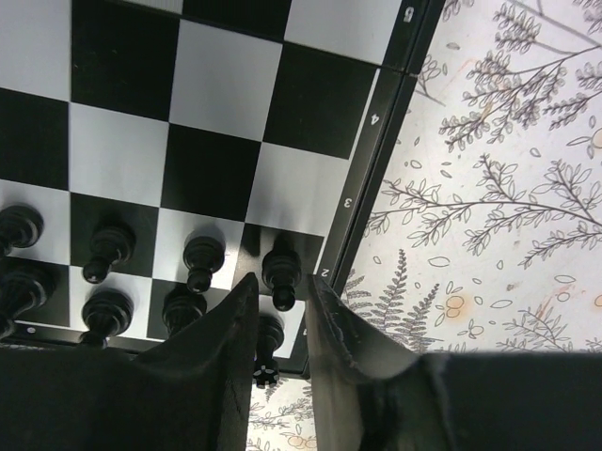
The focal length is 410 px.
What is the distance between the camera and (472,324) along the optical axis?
211 millimetres

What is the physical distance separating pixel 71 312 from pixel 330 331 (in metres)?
0.126

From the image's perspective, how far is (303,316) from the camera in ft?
0.578

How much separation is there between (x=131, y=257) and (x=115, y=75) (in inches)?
2.64

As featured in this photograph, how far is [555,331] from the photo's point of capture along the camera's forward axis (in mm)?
218

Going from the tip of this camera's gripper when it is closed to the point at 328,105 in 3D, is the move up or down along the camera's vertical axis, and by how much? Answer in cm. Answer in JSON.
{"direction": "up", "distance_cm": 6.0}

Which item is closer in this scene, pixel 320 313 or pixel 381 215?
pixel 320 313

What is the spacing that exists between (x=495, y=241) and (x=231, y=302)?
13.5cm

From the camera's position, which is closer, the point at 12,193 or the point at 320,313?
the point at 320,313

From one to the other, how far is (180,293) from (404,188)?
4.05 inches

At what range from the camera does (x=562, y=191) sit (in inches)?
7.10

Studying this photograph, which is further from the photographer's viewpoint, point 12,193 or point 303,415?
point 303,415

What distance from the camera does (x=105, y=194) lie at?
14.2 centimetres

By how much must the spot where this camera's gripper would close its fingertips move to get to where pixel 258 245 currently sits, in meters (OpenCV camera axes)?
(-0.010, -0.012, 0.009)

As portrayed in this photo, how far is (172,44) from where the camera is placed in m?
0.124

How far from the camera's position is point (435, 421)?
0.035 metres

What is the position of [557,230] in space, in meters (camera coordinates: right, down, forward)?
(0.117, 0.002, 0.190)

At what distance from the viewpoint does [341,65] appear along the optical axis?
0.434ft

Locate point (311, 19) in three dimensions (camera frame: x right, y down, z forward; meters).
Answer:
(0.003, -0.063, 0.125)

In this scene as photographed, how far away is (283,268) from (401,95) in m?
0.075

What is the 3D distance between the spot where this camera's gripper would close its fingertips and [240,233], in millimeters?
25

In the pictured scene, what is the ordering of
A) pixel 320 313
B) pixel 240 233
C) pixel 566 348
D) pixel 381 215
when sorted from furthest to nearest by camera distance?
pixel 566 348, pixel 381 215, pixel 240 233, pixel 320 313

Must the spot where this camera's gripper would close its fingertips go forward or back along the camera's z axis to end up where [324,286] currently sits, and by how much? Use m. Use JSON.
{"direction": "back", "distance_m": 0.025}

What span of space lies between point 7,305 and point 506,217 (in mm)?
202

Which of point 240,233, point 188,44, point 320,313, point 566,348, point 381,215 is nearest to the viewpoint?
point 320,313

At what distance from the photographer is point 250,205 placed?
15.0 cm

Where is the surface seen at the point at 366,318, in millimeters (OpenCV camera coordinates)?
(32, 46, 202)
